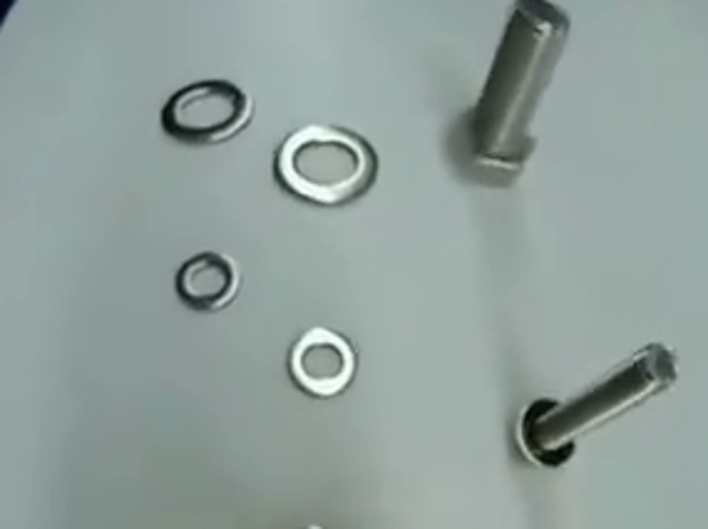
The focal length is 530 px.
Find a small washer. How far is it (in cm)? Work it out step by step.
Pixel: (316, 137)
Opposite edges: (278, 149), (373, 180)
Apparent size = √((373 − 278)² + (180 − 149)²) = 100 px
True size ≈ 3.5 cm
Depth = focal length × true size / apparent size = 530 × 3.5 / 100 = 18.6 cm
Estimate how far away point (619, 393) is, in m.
0.09
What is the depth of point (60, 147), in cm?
18.6
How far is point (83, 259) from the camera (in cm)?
16.3
